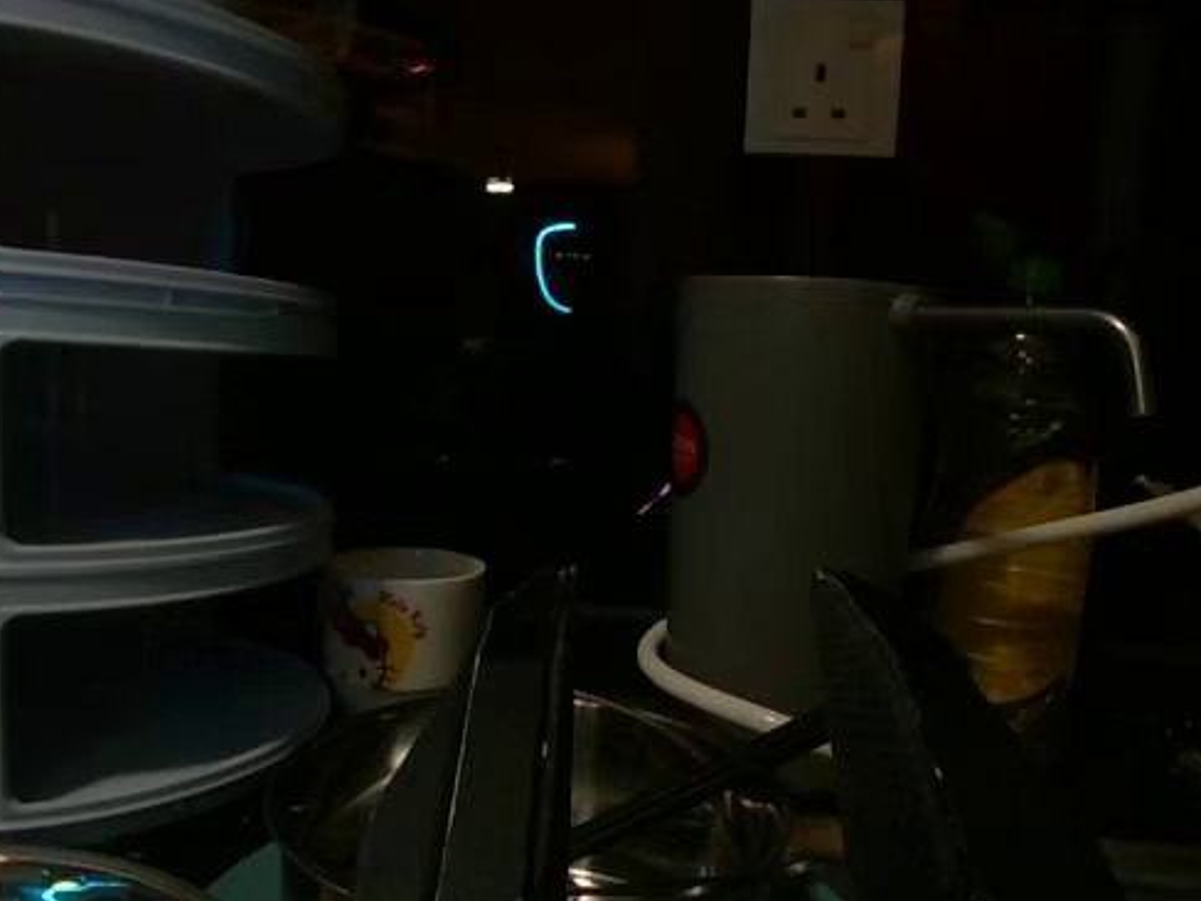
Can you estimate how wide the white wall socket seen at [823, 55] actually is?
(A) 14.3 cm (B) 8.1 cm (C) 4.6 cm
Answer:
B
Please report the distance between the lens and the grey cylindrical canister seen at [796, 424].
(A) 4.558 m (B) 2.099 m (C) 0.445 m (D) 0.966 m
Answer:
C
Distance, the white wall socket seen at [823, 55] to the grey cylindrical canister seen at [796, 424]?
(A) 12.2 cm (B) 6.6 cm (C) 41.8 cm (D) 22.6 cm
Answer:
D
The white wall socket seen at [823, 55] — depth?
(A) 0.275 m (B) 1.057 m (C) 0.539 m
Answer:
C
